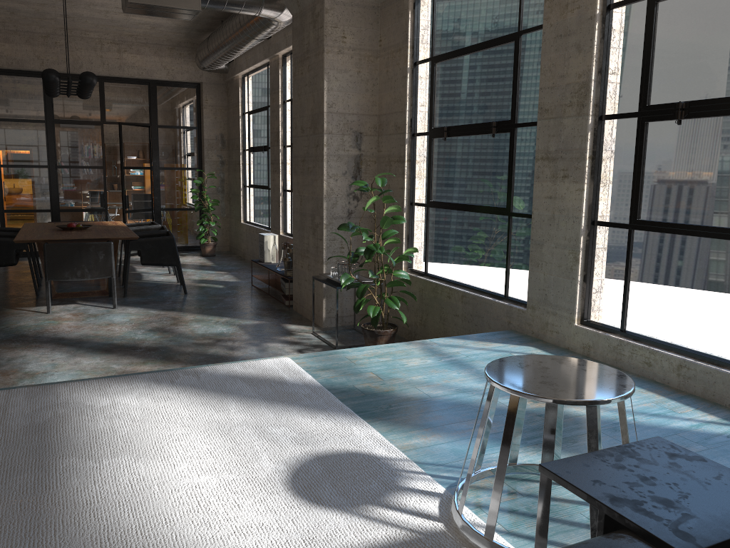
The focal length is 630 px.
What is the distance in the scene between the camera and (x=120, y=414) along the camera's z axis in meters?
2.84

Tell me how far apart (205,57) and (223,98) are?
1.79m

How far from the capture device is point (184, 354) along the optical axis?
17.5 ft

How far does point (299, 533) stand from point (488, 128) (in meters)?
3.57

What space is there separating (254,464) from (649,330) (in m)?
2.36

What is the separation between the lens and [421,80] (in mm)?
5593

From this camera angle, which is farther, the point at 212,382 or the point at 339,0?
the point at 339,0

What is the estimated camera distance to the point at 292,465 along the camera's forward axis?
237 centimetres

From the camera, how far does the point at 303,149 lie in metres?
6.56

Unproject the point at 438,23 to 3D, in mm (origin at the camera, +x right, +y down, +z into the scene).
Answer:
(613, -2097, 5306)

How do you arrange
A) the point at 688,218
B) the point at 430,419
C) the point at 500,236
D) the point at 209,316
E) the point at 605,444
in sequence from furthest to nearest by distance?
the point at 209,316, the point at 500,236, the point at 688,218, the point at 430,419, the point at 605,444

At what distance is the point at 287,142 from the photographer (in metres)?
8.97

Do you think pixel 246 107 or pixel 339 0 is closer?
pixel 339 0

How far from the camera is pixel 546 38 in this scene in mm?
4048

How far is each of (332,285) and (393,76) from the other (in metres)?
2.05

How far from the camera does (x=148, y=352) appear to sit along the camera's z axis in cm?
538

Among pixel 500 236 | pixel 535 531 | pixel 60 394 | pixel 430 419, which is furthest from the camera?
pixel 500 236

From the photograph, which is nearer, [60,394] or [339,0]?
[60,394]

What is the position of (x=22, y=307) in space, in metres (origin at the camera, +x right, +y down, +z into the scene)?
(-3.82, 0.37, 7.05)

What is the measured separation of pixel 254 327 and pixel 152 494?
421 centimetres

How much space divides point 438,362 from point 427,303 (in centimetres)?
190

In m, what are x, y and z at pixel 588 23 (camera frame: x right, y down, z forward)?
(1.32, -1.48, 3.73)

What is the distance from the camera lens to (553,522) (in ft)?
6.63
